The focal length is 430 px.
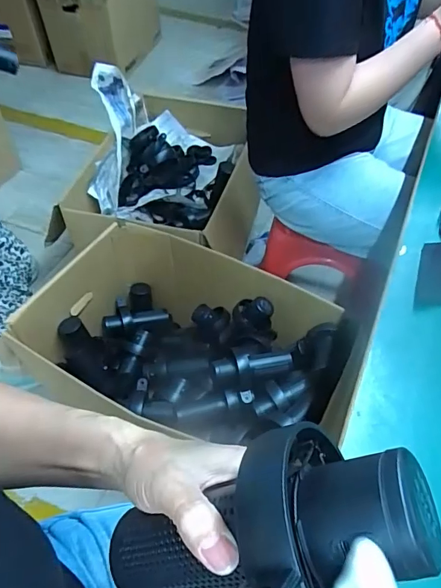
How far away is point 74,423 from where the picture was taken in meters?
0.30

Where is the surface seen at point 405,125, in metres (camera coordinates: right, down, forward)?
(0.422, -0.370, 0.996)

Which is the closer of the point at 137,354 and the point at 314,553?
the point at 314,553

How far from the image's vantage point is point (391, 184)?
84.4 centimetres

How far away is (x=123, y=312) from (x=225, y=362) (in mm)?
416

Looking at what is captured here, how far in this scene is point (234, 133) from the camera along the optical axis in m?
1.58

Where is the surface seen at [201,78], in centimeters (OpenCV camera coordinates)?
(-8.1, -111.6, 249.3)

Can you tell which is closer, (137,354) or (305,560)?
(305,560)

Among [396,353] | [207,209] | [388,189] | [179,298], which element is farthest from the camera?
[207,209]

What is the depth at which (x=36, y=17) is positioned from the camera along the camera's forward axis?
2.36 meters

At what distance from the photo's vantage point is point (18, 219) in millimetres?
1708

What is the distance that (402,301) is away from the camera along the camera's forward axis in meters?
0.48

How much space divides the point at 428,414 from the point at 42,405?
35.5 centimetres

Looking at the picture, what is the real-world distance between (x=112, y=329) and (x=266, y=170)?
57.9cm

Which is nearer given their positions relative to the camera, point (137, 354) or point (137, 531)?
point (137, 531)

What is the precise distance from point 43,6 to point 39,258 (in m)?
1.31

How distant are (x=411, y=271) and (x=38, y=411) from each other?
0.43 meters

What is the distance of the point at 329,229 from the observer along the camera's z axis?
91.8 cm

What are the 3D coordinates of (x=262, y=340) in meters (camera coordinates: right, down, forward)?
(0.103, 0.118, 0.999)

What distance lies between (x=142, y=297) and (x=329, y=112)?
2.323ft

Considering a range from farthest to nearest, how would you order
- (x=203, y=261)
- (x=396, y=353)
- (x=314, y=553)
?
(x=203, y=261) → (x=396, y=353) → (x=314, y=553)

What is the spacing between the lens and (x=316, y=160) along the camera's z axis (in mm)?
884

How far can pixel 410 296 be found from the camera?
19.25 inches
